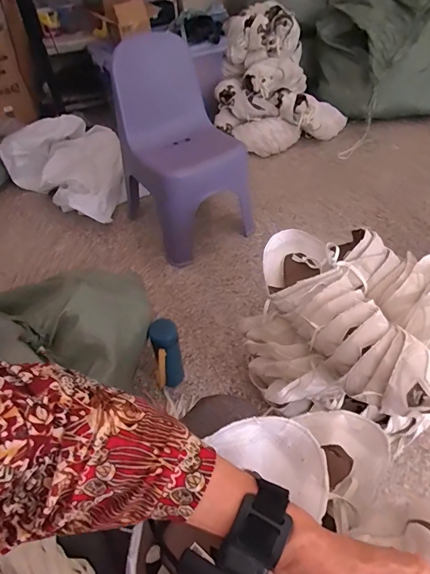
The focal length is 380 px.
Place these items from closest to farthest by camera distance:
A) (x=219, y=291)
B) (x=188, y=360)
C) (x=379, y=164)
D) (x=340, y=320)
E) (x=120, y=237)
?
(x=340, y=320) < (x=188, y=360) < (x=219, y=291) < (x=120, y=237) < (x=379, y=164)

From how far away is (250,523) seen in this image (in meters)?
0.252

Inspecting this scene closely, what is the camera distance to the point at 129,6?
4.745 feet

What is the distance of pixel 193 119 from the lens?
122.3 cm

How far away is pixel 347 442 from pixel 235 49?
1635mm

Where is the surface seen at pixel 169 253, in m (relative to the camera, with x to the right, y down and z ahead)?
(-0.146, -0.107, 1.218)

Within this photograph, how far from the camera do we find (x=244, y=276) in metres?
1.216

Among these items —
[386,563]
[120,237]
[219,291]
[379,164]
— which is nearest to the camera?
[386,563]

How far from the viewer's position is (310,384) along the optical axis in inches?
28.88

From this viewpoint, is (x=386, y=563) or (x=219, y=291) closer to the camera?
(x=386, y=563)

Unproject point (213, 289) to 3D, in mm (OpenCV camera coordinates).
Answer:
(-6, 9, 1178)

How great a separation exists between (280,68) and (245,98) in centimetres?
19.6

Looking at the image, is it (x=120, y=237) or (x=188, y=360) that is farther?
(x=120, y=237)

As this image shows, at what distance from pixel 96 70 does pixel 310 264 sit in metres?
1.324

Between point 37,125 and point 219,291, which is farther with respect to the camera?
point 37,125

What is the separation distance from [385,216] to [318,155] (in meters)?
0.452

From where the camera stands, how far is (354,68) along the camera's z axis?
5.511ft

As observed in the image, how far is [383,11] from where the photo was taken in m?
1.577

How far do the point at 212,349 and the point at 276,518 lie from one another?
2.586 feet

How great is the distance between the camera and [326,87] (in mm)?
1801

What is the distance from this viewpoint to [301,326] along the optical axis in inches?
28.77

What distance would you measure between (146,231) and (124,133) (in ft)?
1.174

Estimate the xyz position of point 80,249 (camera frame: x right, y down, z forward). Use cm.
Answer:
(-45.1, -12.4, 126.5)
